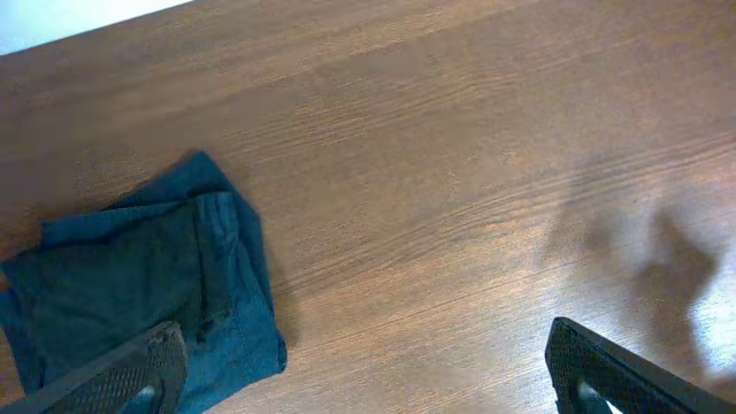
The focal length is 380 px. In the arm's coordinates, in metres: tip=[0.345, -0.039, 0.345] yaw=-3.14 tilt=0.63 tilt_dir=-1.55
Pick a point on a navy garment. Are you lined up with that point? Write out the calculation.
Navy garment: at (127, 286)
Where the gripper would land if it went straight down: (370, 287)
Error right in the picture: about -0.252 m
Error up in the picture: about -0.001 m
Picture right, in the arm's axes = (cos(yaw), sin(yaw)) = (cos(-3.14), sin(-3.14)) = (-1.000, -0.002)
Picture up, in the arm's axes = (-sin(yaw), cos(yaw)) = (0.002, -1.000)
Move = error right * picture right + error up * picture up = -0.252 * (-1.000, -0.002) + (-0.001) * (0.002, -1.000) = (0.252, 0.002) m
Goal = tip + move = (0.345, -0.039) + (0.252, 0.002) = (0.597, -0.037) m
Distance to move = sqrt(0.252^2 + 0.002^2) = 0.252 m
Lined up (within 0.02 m)? 0.252 >= 0.02, so no
